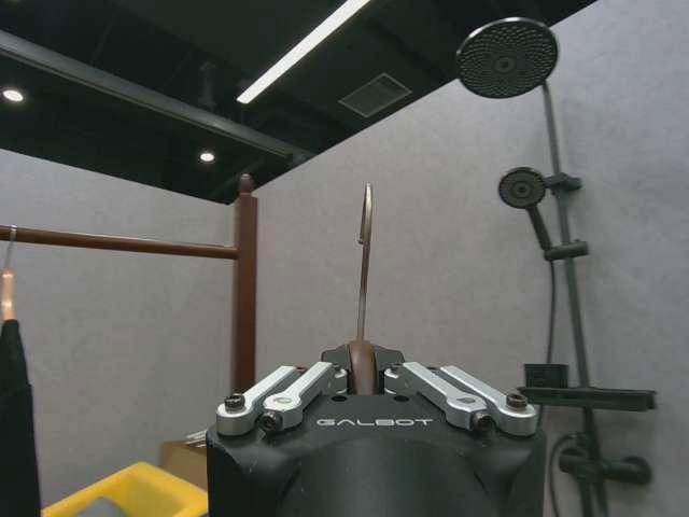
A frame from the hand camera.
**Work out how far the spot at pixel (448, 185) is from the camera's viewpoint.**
The depth is 1.30 meters.

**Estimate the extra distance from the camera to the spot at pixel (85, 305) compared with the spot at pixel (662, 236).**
1.02 meters, approximately.

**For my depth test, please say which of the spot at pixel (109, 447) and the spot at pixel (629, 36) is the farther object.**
The spot at pixel (109, 447).

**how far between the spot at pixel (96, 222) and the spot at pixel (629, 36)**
Estimated: 2.36 meters.

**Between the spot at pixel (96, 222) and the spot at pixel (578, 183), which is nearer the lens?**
Pretty sure it's the spot at pixel (578, 183).

